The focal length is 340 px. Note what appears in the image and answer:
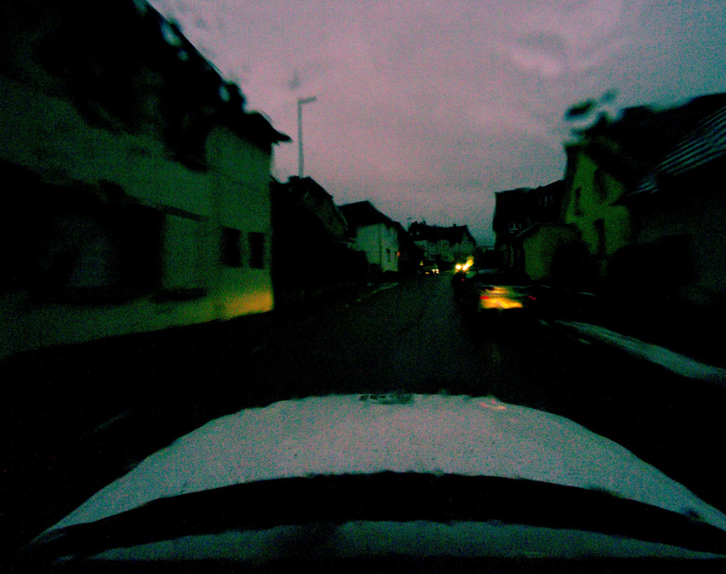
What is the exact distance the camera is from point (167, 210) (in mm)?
7359

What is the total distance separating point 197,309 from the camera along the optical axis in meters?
8.27

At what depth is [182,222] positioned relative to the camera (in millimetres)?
7811

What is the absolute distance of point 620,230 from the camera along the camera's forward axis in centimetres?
1277

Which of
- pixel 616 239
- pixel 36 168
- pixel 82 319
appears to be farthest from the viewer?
pixel 616 239

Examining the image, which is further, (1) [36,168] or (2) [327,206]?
(2) [327,206]

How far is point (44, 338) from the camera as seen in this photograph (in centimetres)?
528

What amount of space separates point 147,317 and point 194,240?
2045mm

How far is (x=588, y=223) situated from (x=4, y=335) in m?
20.5

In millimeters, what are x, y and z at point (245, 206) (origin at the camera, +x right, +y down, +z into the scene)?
(-3393, -2334, 10109)

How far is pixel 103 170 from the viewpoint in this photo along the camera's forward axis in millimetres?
6042

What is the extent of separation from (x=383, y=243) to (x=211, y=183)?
2619cm

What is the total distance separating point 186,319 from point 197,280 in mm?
922

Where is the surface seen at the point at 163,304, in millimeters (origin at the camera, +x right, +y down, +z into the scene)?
(-4044, 350, 7291)

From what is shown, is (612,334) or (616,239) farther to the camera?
(616,239)

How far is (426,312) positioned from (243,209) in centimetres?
653

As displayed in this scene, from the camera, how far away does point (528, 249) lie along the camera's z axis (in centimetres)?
2290

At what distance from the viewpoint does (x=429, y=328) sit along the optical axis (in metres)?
8.44

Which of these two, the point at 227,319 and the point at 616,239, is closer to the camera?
the point at 227,319

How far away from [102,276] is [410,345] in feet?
18.6

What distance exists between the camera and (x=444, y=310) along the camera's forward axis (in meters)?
12.1

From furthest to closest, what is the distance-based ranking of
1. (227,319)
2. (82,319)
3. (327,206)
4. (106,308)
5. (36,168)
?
(327,206)
(227,319)
(106,308)
(82,319)
(36,168)

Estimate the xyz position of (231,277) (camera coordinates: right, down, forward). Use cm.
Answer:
(-352, -25, 947)
